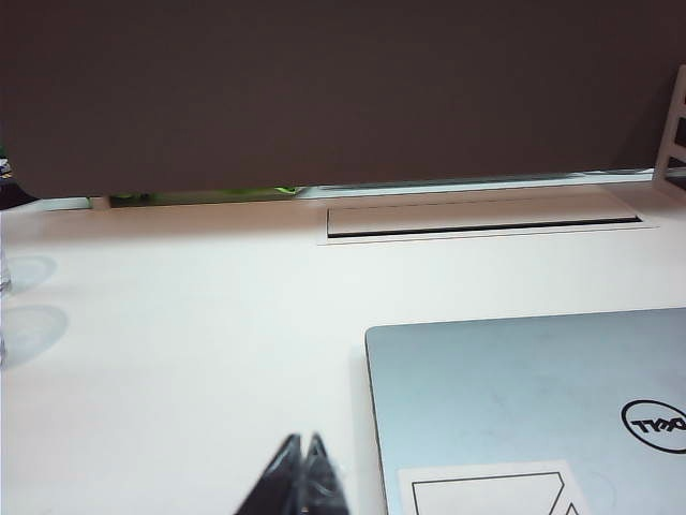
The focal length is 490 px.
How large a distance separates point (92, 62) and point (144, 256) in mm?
252

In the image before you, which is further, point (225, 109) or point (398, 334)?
point (225, 109)

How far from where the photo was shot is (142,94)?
0.610 meters

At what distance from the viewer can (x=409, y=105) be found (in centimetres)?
62.5

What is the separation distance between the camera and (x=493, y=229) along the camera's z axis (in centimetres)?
57.4

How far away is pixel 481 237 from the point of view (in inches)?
21.80

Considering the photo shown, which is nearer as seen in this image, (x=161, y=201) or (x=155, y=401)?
(x=155, y=401)

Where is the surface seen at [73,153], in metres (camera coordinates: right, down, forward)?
(-0.369, -0.139, 0.647)

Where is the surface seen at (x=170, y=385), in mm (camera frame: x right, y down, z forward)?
(-131, 92, 353)

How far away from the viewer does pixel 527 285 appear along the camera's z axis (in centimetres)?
45.8

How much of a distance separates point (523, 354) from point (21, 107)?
0.654 m

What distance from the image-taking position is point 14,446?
0.306m

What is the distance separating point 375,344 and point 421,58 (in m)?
0.398

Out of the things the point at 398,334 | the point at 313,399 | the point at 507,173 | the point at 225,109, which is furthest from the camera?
the point at 507,173

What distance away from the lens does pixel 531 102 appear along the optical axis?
0.627m

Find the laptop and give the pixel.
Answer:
(536,396)

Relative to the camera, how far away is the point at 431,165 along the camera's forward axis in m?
0.669

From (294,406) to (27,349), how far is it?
238 millimetres
